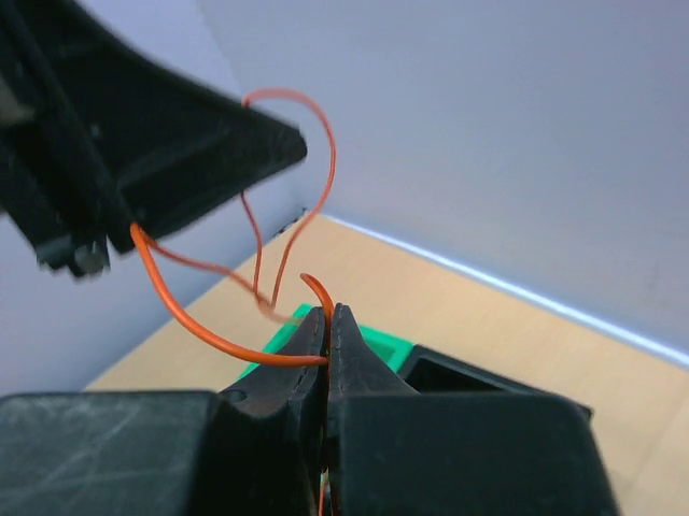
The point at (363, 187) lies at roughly 52.3 centimeters from the camera.
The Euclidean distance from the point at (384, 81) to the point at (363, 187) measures 16.5 centimeters.
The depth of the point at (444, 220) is 44.3 centimeters.
